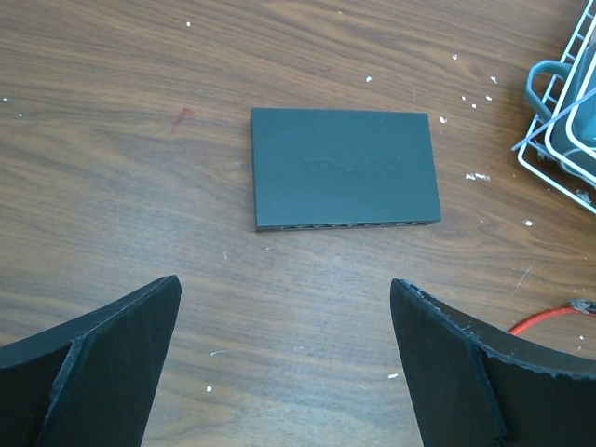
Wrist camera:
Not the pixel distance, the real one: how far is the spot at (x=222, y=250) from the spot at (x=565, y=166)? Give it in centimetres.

31.4

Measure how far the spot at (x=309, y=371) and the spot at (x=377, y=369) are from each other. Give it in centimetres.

5.8

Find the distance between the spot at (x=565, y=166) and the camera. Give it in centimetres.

32.5

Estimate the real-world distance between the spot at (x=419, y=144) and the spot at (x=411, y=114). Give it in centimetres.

2.9

